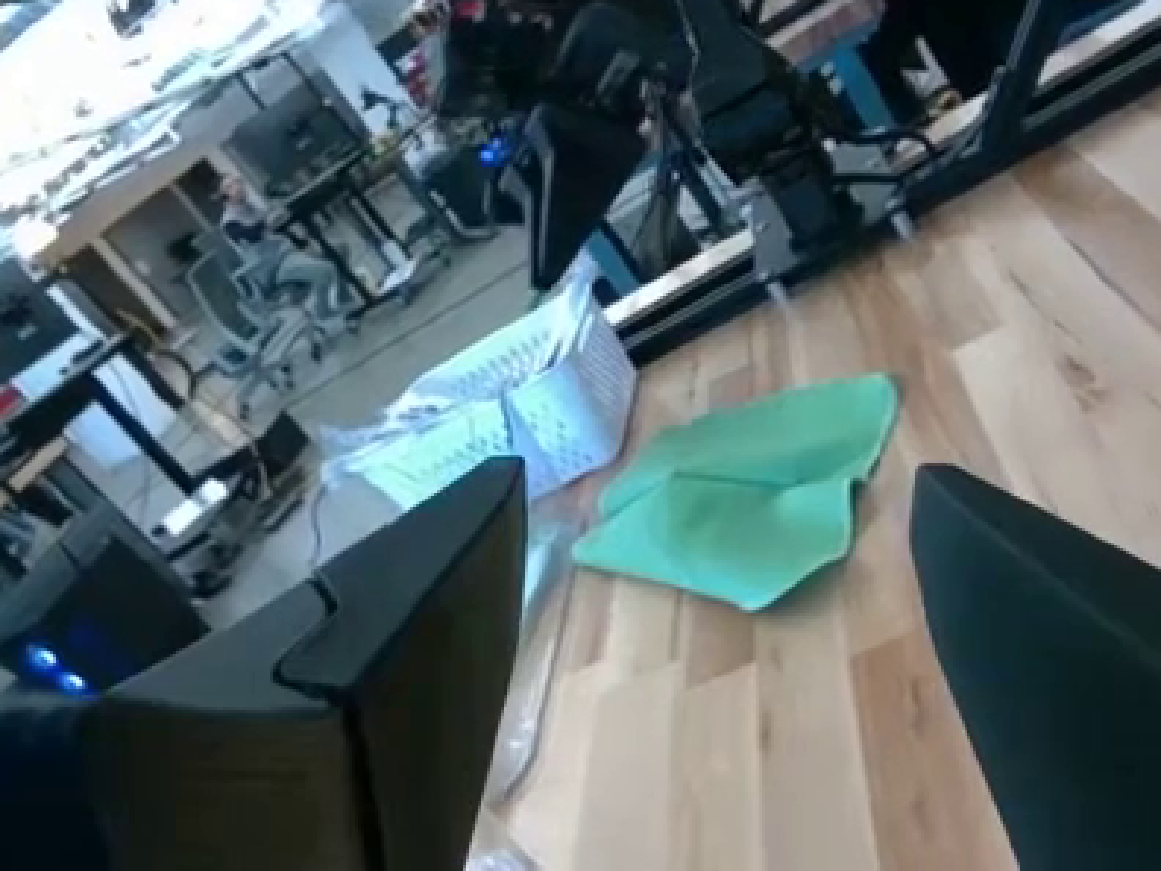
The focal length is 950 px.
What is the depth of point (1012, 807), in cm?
8.4
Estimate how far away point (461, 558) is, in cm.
7.9
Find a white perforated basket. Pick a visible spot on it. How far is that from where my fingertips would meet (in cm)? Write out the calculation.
Where the fingertips would meet: pixel (738, 516), depth ~ 11.0 cm
White perforated basket: pixel (549, 414), depth ~ 65.3 cm
Forward = object depth - fingertip depth = 65.3 - 11.0 = 54.3 cm
Right of the fingertips ~ -7.9 cm
Down from the fingertips ~ 2.5 cm
Total distance = sqrt(forward**2 + right**2 + down**2) = sqrt(54.3**2 + (-7.9)**2 + 2.5**2) = 54.9 cm
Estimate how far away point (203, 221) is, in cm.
533.0
